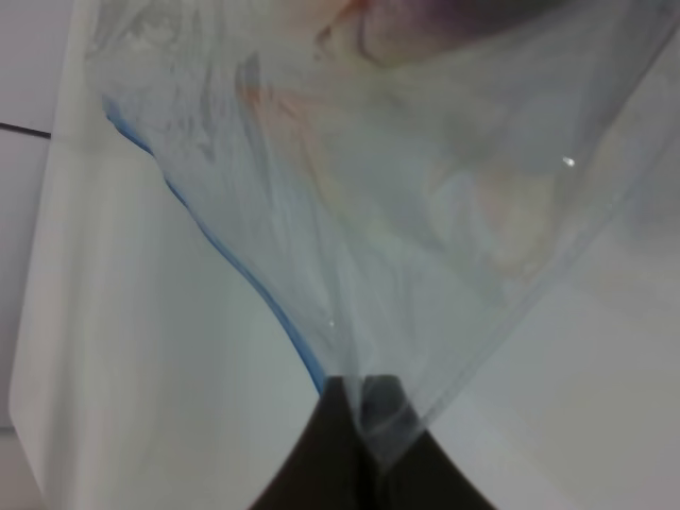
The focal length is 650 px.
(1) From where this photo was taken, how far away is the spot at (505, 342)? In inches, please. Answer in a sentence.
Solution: Judging by eye, the spot at (505, 342) is 7.4 in from the camera.
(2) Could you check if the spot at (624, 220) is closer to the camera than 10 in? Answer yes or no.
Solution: yes
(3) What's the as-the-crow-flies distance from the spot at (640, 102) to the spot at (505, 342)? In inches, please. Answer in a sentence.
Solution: The estimated distance from the spot at (505, 342) to the spot at (640, 102) is 2.9 in.
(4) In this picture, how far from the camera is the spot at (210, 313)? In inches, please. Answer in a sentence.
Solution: The spot at (210, 313) is at a depth of 13.6 in.
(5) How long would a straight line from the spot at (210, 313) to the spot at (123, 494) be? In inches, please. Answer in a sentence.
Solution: The distance separating the spot at (210, 313) and the spot at (123, 494) is roughly 6.2 in.
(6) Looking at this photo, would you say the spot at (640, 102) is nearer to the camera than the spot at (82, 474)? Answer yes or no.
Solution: yes
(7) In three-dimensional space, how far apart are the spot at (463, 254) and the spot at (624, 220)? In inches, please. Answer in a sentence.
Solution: The vector from the spot at (463, 254) to the spot at (624, 220) has a length of 2.2 in.
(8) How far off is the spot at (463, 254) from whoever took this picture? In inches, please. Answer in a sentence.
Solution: The picture puts the spot at (463, 254) at a depth of 8.1 in.
